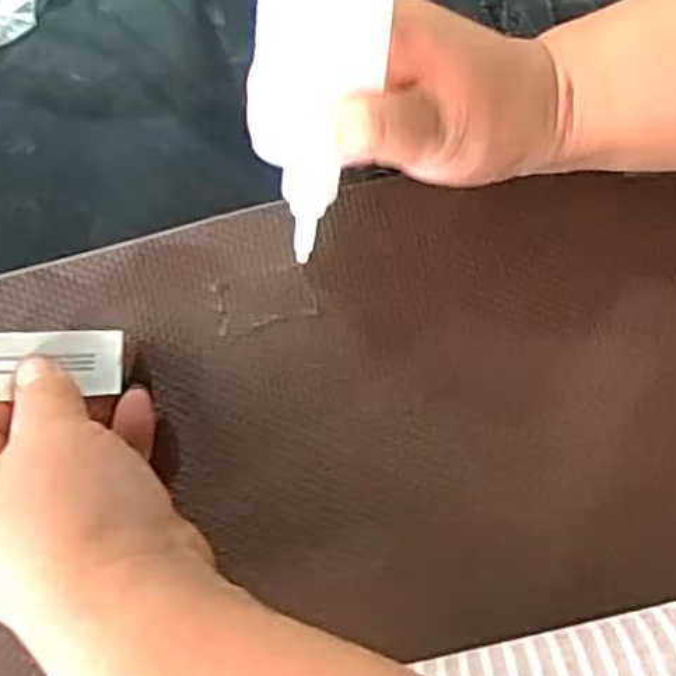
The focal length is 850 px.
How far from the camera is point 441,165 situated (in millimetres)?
307

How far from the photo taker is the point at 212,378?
365 millimetres

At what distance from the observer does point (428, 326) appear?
0.36 metres

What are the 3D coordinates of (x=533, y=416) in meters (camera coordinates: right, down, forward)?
(0.080, 0.031, 0.346)

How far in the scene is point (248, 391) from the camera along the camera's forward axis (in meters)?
0.36

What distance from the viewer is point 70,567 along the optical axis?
0.27 metres

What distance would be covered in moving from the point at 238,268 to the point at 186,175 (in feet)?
0.21

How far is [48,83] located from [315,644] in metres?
0.28

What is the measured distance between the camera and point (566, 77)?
30.7 centimetres

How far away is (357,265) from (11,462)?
14.5 cm

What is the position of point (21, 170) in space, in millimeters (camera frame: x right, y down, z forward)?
(-142, -77, 398)

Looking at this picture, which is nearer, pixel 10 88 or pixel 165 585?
pixel 165 585

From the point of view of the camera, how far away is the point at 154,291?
367 millimetres

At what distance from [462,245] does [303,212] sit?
0.07 m

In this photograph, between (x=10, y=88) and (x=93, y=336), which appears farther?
(x=10, y=88)

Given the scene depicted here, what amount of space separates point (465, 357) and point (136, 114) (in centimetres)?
19.0

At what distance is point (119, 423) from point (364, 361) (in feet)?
0.32

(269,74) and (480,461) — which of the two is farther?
(480,461)

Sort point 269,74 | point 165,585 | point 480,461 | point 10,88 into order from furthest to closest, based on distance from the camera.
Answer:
point 10,88 > point 480,461 > point 269,74 > point 165,585

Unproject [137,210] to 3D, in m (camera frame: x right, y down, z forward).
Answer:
(-0.089, -0.059, 0.393)

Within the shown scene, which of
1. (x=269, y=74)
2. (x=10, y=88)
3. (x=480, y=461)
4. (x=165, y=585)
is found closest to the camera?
(x=165, y=585)

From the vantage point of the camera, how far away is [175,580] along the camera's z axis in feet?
0.88

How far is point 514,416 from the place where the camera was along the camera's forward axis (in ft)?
1.14
